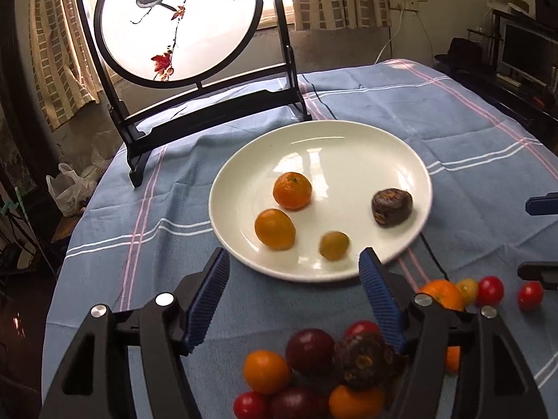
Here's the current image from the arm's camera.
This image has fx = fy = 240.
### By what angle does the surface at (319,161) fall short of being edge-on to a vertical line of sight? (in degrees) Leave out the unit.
86

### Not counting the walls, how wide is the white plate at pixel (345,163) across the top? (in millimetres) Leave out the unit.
246

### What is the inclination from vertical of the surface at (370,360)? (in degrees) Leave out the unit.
81

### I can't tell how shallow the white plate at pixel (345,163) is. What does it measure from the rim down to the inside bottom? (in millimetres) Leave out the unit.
30

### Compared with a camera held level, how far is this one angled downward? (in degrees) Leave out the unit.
47

